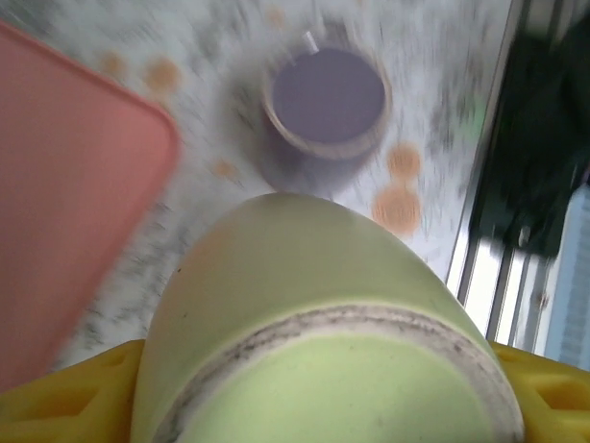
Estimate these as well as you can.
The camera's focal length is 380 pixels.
measured distance the green mug @ (319, 331) to pixel (217, 96) (cm)	27.5
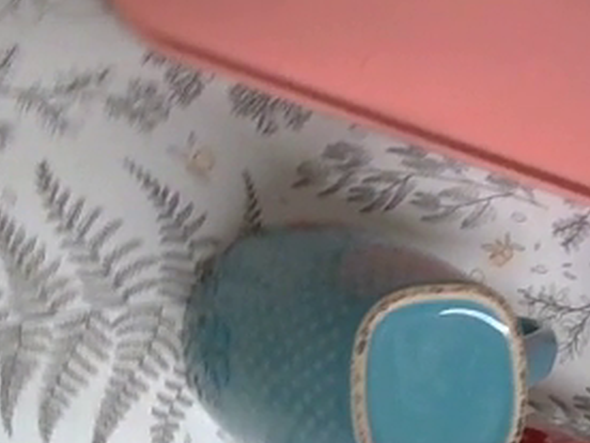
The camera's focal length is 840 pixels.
measured distance the teal mug @ (298, 354) to pixel (255, 217) (cm)	9.2
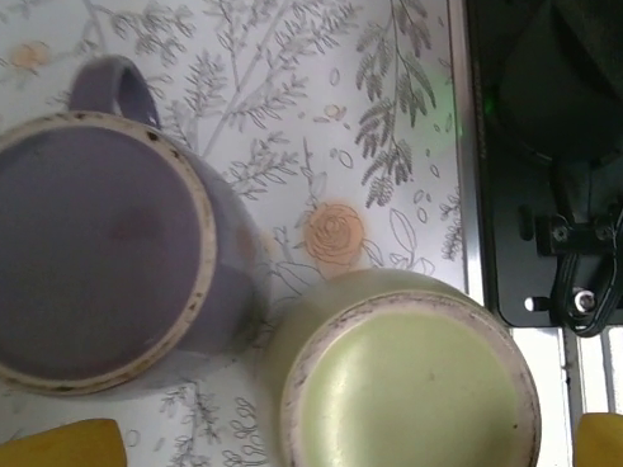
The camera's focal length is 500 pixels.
measured distance the tabletop @ (372, 67) to the pale green mug @ (404, 429) (cm)	17.4
